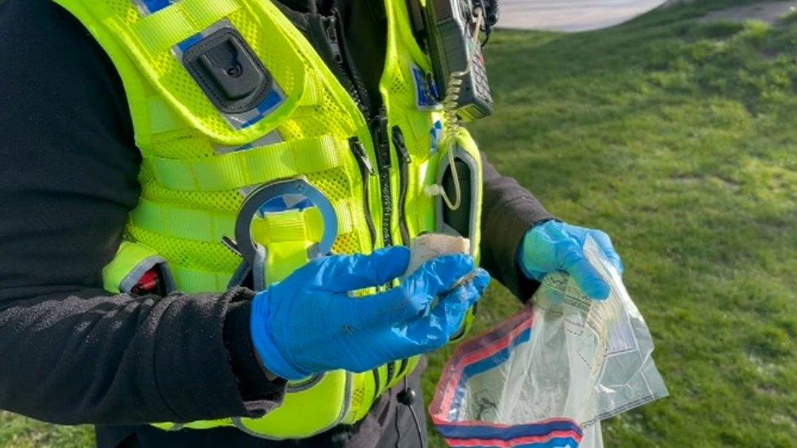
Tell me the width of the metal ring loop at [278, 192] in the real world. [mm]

Probably around 85 mm.

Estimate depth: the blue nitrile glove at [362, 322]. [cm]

Around 90.4 cm.

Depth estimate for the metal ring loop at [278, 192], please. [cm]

Roughly 99.1 cm from the viewpoint.

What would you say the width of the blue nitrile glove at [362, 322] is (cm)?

My estimate is 9.2 cm.

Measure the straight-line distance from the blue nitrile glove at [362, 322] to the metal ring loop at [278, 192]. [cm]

About 15.4 cm.

